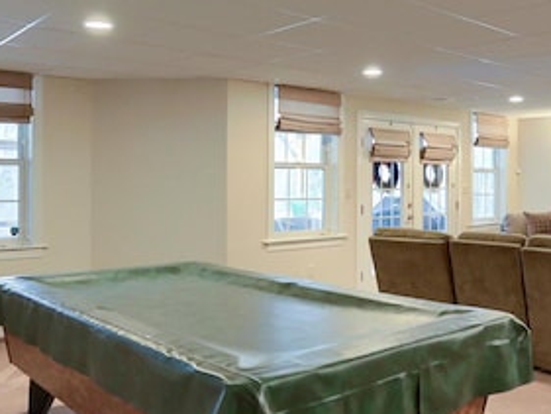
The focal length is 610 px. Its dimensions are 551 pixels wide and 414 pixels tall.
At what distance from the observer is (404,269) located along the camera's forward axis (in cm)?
479

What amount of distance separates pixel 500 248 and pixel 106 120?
3.68 m

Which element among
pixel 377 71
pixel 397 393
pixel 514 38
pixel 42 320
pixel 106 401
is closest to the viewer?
pixel 397 393

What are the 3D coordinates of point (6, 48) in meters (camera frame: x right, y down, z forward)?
(-1.91, -1.14, 4.34)

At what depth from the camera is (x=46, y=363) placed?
9.20 feet

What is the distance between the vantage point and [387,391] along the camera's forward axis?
6.09 ft

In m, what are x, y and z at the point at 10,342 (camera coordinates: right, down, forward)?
(-1.36, 0.69, 3.19)

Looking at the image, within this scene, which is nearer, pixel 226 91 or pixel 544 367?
pixel 544 367

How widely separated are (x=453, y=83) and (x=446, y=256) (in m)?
2.10

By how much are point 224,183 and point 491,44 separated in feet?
8.54

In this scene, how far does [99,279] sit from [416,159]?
5.00 m

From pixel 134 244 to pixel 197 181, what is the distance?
858 mm

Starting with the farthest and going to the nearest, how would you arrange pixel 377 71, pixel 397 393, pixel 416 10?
pixel 377 71 → pixel 416 10 → pixel 397 393

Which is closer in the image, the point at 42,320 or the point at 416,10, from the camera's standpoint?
the point at 42,320

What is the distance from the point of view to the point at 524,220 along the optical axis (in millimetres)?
8105

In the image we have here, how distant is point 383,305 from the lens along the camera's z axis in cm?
268

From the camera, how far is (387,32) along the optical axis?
3.79 m

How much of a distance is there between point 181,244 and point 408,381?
13.1 feet

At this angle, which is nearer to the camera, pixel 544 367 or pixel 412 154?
pixel 544 367

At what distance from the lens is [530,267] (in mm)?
4019

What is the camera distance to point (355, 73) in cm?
535

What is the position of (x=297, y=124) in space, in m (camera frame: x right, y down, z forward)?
(0.22, -0.84, 6.13)

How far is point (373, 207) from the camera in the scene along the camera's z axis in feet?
23.2
